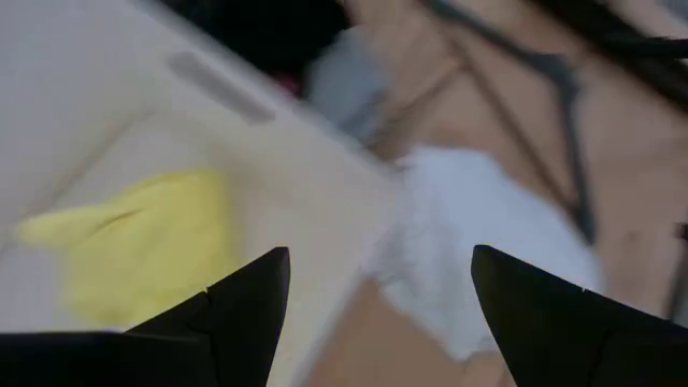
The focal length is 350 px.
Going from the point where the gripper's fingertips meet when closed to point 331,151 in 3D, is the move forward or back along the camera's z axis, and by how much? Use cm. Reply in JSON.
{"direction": "forward", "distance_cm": 14.1}

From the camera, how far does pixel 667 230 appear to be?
504mm

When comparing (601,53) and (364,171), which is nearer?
(364,171)

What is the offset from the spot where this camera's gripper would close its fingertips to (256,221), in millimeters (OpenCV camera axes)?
(-106, 7, 260)

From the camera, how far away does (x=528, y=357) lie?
0.079 meters

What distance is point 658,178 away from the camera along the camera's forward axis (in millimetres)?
520

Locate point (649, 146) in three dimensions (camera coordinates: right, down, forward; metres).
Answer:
(0.465, -0.077, 0.528)

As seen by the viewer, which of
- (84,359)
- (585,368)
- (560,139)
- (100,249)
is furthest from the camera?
(560,139)

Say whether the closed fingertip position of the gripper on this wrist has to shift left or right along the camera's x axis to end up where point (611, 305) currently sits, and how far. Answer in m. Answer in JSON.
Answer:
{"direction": "right", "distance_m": 0.041}

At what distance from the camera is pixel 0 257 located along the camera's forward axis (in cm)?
34.6

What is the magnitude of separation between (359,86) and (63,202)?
343 millimetres

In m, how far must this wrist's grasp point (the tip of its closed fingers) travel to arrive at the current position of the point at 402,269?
0.329

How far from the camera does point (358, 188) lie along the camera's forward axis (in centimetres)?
26.9

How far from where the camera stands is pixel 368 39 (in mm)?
474

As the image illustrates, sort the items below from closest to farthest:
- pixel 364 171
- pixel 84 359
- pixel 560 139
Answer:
pixel 84 359 → pixel 364 171 → pixel 560 139

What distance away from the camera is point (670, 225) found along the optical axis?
1.664 ft

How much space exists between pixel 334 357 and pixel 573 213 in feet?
1.234

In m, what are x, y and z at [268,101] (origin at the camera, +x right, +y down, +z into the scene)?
(-0.055, -0.067, 0.245)

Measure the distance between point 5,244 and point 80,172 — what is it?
0.097 m

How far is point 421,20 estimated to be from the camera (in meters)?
0.498

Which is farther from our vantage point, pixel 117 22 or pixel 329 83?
pixel 329 83

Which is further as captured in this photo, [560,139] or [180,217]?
[560,139]

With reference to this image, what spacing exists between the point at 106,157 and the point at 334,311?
1.061 ft

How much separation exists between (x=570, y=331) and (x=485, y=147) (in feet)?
1.465

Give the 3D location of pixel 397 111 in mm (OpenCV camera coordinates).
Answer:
(67, -114, 463)

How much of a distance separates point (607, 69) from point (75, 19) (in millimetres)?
683

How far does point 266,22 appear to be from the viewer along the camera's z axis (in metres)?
0.426
